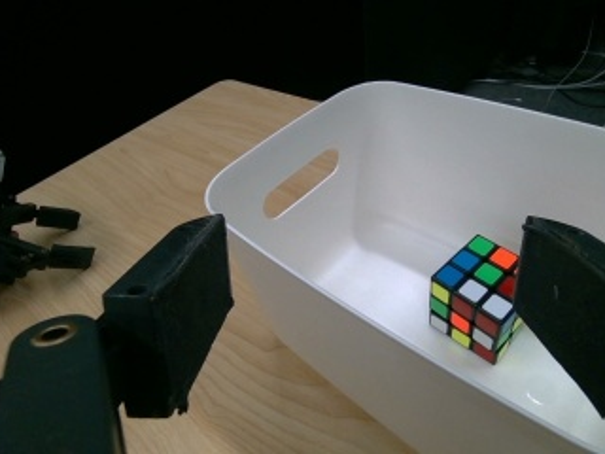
Relative to the camera, is the white plastic bin at (413,150) nearer than the surface at (261,269)?
(A) Yes (B) No

(B)

Let me know the depth of the surface at (503,366).
(A) 28.2cm (B) 16.9cm

(A)

Tell me the distance between the camera and the surface at (292,165).
(A) 48.7cm (B) 76.5cm (C) 31.0cm

(C)

